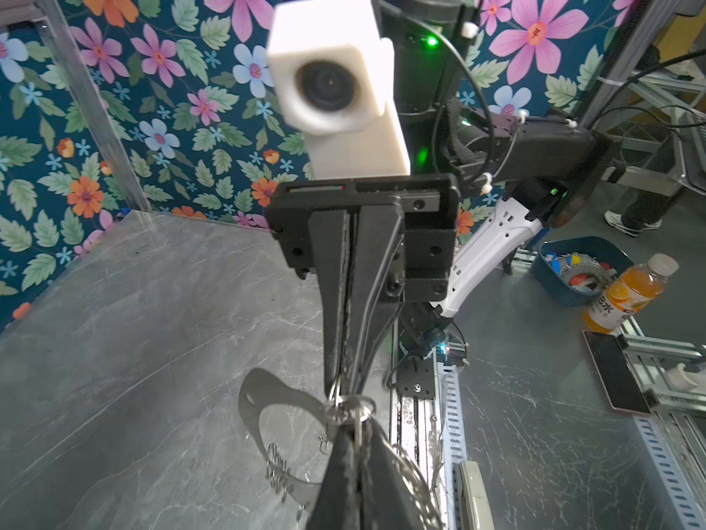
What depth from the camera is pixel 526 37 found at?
0.494 meters

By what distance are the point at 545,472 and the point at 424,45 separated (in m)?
0.596

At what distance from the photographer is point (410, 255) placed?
168mm

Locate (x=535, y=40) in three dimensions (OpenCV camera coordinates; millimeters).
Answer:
(311, -355, 495)

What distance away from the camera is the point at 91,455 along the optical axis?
1.453 feet

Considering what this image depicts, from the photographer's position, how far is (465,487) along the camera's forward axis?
42.2 cm

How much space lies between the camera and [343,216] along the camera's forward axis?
0.461 feet

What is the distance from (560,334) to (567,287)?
0.102 m

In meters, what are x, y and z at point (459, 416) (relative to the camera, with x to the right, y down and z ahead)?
(0.190, 0.252, 0.518)

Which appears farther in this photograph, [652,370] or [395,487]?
[652,370]

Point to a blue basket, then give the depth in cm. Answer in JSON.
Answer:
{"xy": [550, 279], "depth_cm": 69.8}

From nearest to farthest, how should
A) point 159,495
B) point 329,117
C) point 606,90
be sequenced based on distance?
point 329,117 < point 159,495 < point 606,90

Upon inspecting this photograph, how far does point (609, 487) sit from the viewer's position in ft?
1.523

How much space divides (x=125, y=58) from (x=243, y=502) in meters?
0.785

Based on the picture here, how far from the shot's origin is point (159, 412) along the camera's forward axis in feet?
1.598

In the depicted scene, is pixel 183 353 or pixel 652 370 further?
pixel 652 370

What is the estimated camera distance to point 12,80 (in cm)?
53.9

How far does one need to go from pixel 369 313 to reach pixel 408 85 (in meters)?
0.140

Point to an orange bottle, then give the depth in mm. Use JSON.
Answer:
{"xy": [629, 294], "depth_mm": 571}
